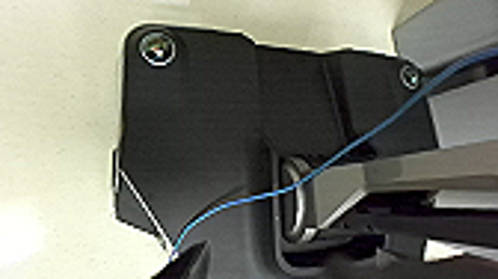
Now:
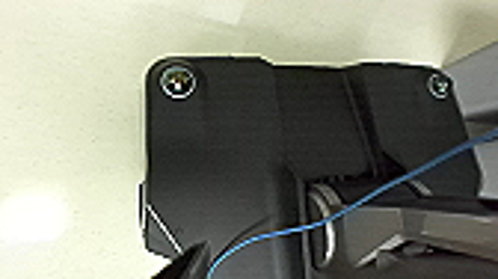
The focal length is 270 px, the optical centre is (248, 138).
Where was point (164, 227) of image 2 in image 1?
[137, 193]
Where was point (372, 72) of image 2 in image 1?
[349, 59]
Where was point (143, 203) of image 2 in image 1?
[116, 168]
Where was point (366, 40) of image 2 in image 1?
[347, 34]
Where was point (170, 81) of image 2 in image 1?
[149, 48]
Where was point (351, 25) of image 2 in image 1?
[334, 18]
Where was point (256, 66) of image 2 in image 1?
[238, 43]
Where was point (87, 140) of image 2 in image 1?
[60, 112]
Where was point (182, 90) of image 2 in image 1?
[161, 58]
